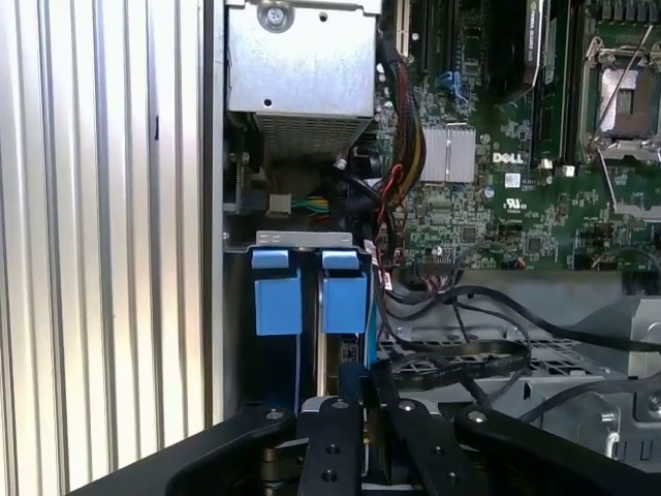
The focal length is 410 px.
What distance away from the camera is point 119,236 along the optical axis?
31.7cm

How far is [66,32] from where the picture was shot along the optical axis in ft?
0.999

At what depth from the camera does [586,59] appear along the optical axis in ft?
1.085

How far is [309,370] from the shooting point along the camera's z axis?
0.212 metres

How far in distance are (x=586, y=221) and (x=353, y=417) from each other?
0.330 m

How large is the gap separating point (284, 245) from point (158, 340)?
0.195 m

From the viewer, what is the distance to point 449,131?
0.317 meters

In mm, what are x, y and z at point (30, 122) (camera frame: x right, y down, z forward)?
(-225, -99, 304)

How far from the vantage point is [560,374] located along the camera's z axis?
0.272 m

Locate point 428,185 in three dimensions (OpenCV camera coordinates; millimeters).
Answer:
(78, -54, 327)

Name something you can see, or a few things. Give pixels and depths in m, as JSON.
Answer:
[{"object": "green motherboard", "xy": [515, 156], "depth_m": 0.334}]

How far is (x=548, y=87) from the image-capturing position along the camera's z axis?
31.7 cm

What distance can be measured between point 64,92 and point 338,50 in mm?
248

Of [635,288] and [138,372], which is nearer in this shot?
[138,372]

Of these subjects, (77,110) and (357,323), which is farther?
(77,110)

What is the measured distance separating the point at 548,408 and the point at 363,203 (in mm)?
172

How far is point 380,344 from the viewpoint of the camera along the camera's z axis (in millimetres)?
324

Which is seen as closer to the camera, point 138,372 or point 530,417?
point 530,417
